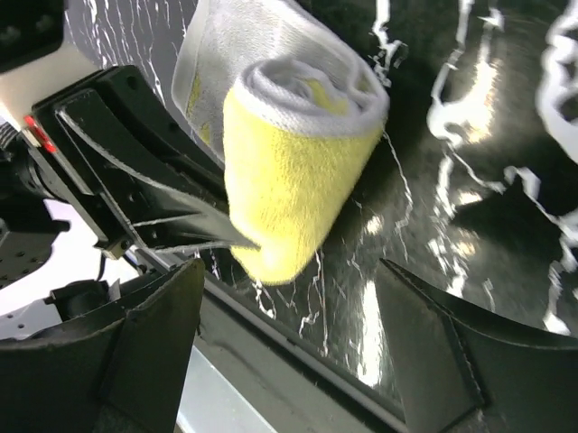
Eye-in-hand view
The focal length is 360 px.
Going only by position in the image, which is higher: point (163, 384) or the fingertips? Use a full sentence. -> In the image, the fingertips appear higher than point (163, 384).
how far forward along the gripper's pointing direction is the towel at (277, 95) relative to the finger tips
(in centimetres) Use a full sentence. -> Along the gripper's pointing direction, the towel lies ahead of the fingertips by 4.3 cm.
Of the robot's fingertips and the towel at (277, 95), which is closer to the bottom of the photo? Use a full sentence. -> The robot's fingertips are nearer the bottom of the photo than the towel at (277, 95).
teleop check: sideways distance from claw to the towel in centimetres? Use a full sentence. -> The left/right displacement of the towel relative to the tool tip is 0.4 cm left.
